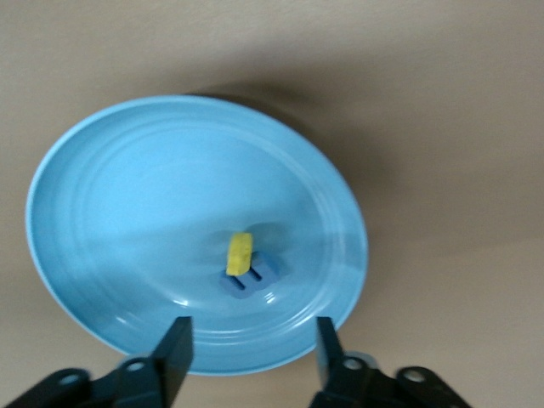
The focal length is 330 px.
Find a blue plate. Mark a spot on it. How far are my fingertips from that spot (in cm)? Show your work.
Where the fingertips would meet: at (253, 332), depth ≈ 16.4 cm
Blue plate: at (111, 221), depth ≈ 20.3 cm
Ahead = object depth - fingertip depth = 20.3 - 16.4 = 3.9 cm
Right of the fingertips ≈ -9.0 cm
Down from the fingertips ≈ -5.4 cm
Total distance = √(ahead² + right² + down²) = √(3.9² + (-9.0)² + (-5.4)²) = 11.2 cm
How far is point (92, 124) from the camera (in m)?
0.160
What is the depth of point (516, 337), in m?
0.249
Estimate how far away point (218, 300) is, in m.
0.228
